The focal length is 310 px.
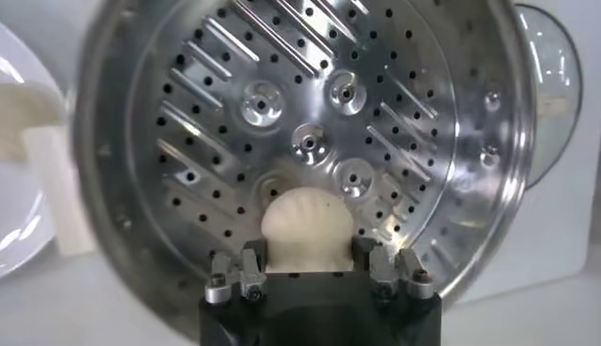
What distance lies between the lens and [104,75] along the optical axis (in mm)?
165

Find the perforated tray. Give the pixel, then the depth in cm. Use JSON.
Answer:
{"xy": [310, 113], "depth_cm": 25.8}

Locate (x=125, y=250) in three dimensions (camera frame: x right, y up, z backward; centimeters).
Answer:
(-10.4, -4.2, -18.1)

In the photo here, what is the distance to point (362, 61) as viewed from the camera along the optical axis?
26.1 centimetres

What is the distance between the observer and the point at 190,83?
0.233 meters

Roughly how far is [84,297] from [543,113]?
2.338 ft

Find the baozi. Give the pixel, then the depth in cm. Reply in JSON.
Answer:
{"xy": [305, 226], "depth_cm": 22.8}

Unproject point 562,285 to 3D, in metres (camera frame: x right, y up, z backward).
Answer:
(0.488, -0.200, -0.576)

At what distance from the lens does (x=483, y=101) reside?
0.254 m

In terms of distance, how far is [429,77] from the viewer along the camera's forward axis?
27.4 centimetres

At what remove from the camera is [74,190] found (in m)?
0.182

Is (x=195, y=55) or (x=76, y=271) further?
(x=76, y=271)

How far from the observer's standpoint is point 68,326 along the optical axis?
394mm

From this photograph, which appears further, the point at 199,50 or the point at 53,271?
the point at 53,271

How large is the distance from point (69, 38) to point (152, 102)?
19.9cm

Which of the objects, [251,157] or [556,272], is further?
[556,272]

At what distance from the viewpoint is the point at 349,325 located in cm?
12.6

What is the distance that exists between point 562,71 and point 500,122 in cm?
36.8

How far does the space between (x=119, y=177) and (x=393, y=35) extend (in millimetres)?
239
